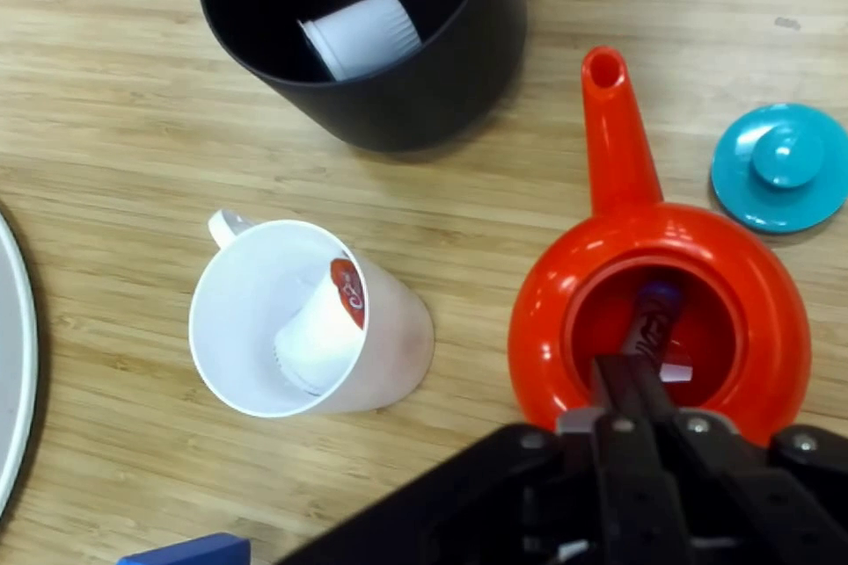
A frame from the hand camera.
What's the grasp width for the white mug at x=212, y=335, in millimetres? 97 millimetres
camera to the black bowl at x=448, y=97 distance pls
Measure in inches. 10.5 inches
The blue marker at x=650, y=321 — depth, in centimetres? 21.9 centimetres
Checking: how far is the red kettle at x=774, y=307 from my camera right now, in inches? 7.8 inches
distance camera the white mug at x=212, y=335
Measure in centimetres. 24.6 centimetres
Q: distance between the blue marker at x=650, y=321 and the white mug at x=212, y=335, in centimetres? 16.4 centimetres
